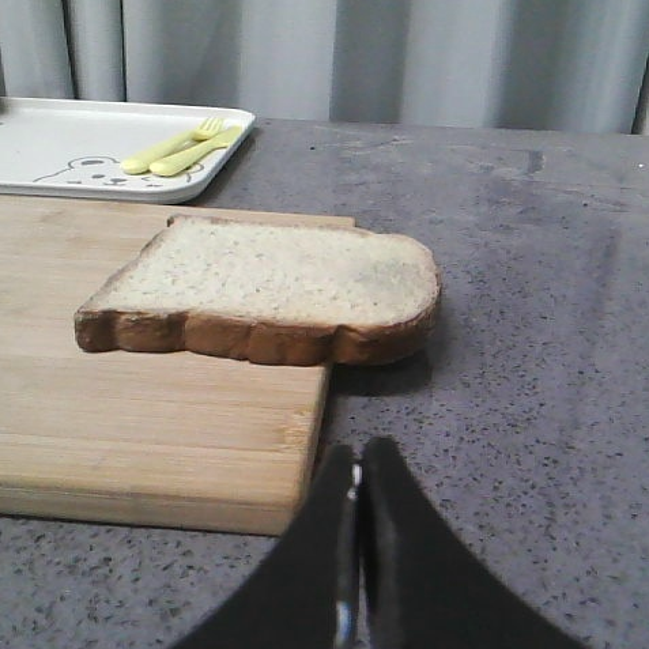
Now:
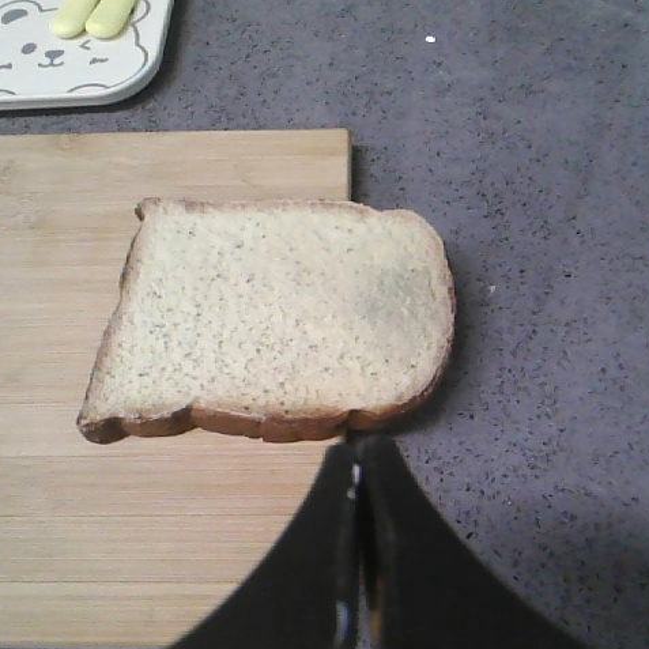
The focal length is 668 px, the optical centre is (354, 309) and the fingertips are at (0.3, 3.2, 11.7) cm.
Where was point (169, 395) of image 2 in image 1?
[168, 304]
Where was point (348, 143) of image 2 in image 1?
[354, 223]
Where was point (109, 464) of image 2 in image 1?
[91, 365]
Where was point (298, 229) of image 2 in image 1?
[306, 237]
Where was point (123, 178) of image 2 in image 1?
[157, 224]
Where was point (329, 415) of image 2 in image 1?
[318, 326]
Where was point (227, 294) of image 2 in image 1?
[236, 261]
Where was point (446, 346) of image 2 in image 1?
[431, 301]
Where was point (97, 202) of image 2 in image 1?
[131, 233]
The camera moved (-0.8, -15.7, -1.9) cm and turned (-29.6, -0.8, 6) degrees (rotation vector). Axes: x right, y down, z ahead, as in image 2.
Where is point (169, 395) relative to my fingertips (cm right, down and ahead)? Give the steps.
Same point in image 1: (168, 304)
Lens distortion: small
Corrected for the turn = (168, 304) rotated by (29.6, 0.8, -6) degrees = (132, -52)
Parallax in y = -52 - 395 = -447 px
Pixels from centre = -52 - 309 = -361 px
Depth = (focal length * move down - pixels from centre * move ahead) / parallax = (668 * (-15.7) - (-361) * (-1.9)) / (-447) = (-10487.6 - 685.9) / (-447) = -11173.5 / (-447) = 25.0 cm
Right of the camera = (x - centre x) * depth / focal length = (169 - 354) * 25.0 / 668 = -6.9 cm
Down from the camera = (y - centre y) * depth / focal length = (395 - 309) * 25.0 / 668 = 3.2 cm
Offset = (right, down, depth) - fingertips = (-6.9, 3.2, 25.0) - (0.3, 3.2, 11.7) = (-7.2, 0.0, 13.3) cm
Between the fingers? no
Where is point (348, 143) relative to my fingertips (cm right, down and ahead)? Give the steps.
Same point in image 1: (354, 223)
Lens distortion: small
Corrected for the turn = (354, 223) rotated by (29.6, 0.8, -6) degrees = (332, -192)
Parallax in y = -192 - 143 = -335 px
Pixels from centre = -192 - 309 = -501 px
Depth = (focal length * move down - pixels from centre * move ahead) / parallax = (668 * (-15.7) - (-501) * (-1.9)) / (-335) = (-10487.6 - 951.9) / (-335) = -11439.5 / (-335) = 34.1 cm
Right of the camera = (x - centre x) * depth / focal length = (348 - 354) * 34.1 / 668 = -0.3 cm
Down from the camera = (y - centre y) * depth / focal length = (143 - 309) * 34.1 / 668 = -8.5 cm
Offset = (right, down, depth) - fingertips = (-0.3, -8.5, 34.1) - (0.3, 3.2, 11.7) = (-0.6, -11.7, 22.4) cm
Between the fingers? no
